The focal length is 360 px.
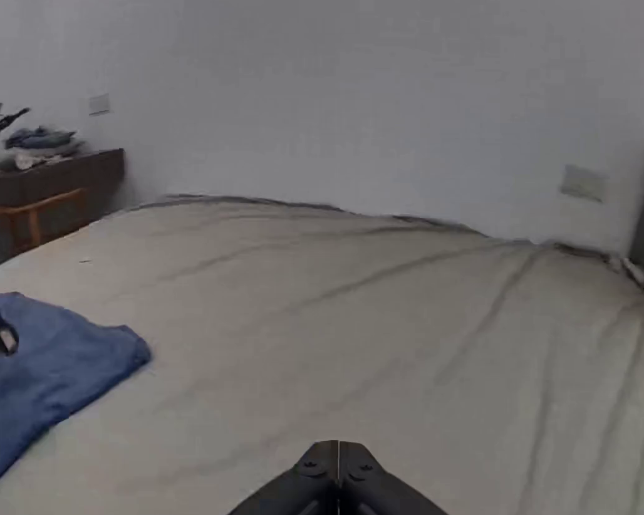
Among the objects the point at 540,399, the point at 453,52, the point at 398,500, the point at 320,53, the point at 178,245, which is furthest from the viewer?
the point at 320,53

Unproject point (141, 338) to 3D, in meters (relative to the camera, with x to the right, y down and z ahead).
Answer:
(-0.294, 0.123, 0.521)

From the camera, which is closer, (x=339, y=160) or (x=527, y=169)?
(x=527, y=169)

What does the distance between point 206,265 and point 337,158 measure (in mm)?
702

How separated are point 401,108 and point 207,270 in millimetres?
849

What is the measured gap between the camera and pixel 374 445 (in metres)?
0.357

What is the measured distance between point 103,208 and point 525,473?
1.935 metres

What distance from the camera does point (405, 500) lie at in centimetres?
6.8

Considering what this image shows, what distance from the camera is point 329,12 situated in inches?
43.86

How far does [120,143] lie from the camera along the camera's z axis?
159.9cm

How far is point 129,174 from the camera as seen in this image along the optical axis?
1.643 metres

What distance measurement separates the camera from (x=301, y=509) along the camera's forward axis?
0.229 ft

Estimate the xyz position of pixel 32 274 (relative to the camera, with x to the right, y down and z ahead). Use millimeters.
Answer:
(-790, 21, 767)

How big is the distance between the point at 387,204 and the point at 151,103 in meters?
1.176

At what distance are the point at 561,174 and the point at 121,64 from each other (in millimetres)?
1978

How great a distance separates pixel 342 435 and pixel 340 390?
0.077 m

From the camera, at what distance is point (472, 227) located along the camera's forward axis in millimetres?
1218

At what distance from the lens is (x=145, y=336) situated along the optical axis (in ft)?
1.783

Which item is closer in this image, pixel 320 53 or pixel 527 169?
pixel 527 169

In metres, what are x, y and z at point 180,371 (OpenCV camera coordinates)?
(-0.205, 0.158, 0.466)

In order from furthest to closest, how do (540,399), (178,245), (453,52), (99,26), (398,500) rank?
1. (99,26)
2. (453,52)
3. (178,245)
4. (540,399)
5. (398,500)

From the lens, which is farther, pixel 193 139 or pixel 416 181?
pixel 193 139

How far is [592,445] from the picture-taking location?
0.319 m
